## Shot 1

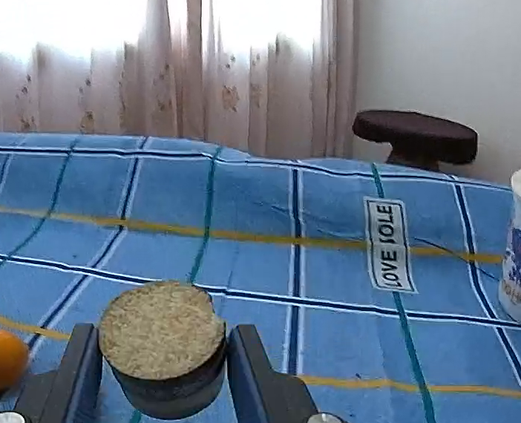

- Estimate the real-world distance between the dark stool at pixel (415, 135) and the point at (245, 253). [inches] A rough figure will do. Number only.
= 66
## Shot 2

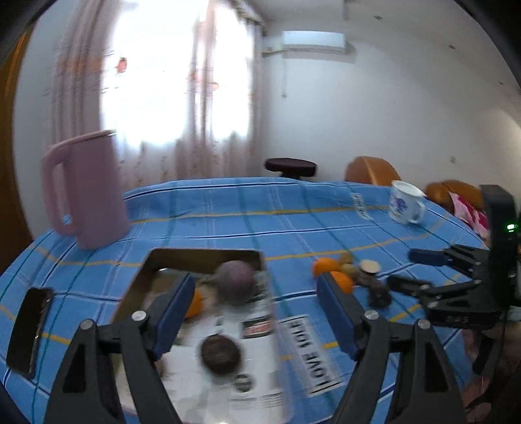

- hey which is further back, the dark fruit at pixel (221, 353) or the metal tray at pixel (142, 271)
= metal tray
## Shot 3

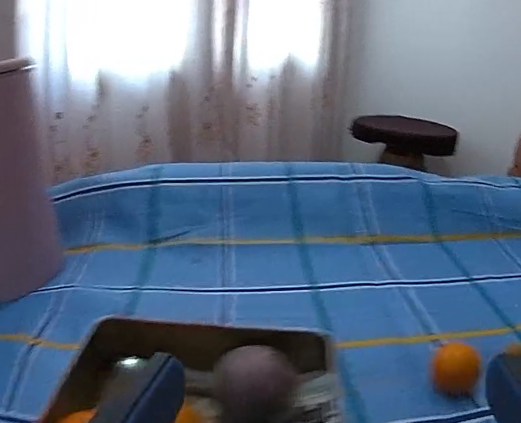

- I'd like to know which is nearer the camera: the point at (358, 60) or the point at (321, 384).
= point at (321, 384)
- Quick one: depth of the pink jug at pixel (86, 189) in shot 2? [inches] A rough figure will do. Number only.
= 10
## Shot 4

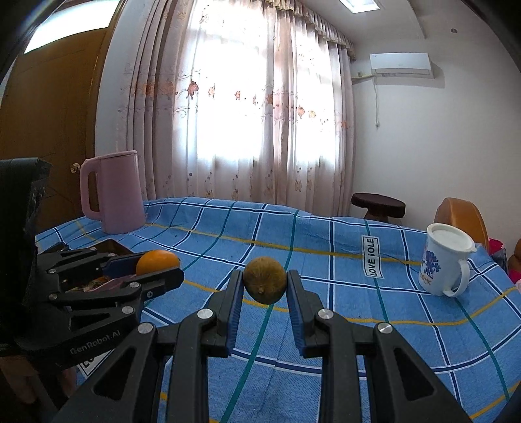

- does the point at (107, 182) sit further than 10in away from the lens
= Yes.
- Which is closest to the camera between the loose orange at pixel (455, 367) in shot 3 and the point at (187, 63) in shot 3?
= loose orange at pixel (455, 367) in shot 3
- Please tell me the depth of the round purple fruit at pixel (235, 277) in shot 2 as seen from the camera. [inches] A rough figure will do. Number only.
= 8
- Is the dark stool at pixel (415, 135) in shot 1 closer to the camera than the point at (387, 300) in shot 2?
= No.
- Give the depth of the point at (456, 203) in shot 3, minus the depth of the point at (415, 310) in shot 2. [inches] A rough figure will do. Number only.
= 10
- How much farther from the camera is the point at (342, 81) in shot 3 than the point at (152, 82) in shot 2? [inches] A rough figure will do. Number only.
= 62
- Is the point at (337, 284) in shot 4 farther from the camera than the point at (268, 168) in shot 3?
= No.
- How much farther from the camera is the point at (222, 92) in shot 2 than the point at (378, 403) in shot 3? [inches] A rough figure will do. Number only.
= 52
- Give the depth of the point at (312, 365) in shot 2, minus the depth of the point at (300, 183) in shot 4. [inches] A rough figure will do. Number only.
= -63
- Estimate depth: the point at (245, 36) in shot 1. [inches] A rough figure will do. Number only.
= 69
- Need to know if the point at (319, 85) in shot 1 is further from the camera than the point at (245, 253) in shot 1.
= Yes.
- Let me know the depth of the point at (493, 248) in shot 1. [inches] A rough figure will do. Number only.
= 14
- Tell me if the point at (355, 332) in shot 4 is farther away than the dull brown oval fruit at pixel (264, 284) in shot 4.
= No.
